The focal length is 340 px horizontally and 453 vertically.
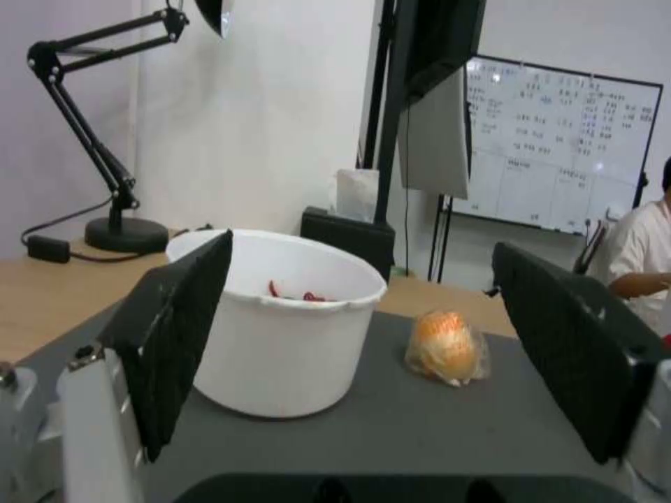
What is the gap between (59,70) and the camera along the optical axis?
2.022 ft

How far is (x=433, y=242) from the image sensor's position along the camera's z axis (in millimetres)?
2792

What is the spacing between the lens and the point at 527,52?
2697mm

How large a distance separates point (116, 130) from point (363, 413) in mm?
772

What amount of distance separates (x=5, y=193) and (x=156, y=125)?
0.372 metres

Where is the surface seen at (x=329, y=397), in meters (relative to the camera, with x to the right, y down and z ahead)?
(-0.006, 0.106, 0.328)

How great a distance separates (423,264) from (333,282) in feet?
8.892

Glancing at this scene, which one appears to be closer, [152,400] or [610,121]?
[152,400]

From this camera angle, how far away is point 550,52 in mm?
2694

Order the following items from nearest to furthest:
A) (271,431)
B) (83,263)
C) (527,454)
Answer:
(271,431)
(527,454)
(83,263)

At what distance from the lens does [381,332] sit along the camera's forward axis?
20.21 inches

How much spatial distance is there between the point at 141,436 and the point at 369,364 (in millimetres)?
365

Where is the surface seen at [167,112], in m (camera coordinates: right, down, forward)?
(-0.405, -0.251, 0.812)

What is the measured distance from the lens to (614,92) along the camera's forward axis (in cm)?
268.4

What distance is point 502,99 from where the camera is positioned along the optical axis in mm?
2695

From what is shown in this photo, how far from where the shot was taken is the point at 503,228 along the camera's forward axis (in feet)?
9.754

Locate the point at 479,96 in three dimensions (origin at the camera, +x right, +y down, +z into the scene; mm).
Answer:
(1140, -925, 2691)

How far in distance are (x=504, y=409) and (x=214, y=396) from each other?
32.0 centimetres

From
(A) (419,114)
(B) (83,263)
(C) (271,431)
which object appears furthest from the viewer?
(A) (419,114)

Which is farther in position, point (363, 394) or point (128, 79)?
point (128, 79)

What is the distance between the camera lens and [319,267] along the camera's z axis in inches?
18.42

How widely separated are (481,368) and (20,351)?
508 mm

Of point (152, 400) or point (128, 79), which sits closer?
point (152, 400)
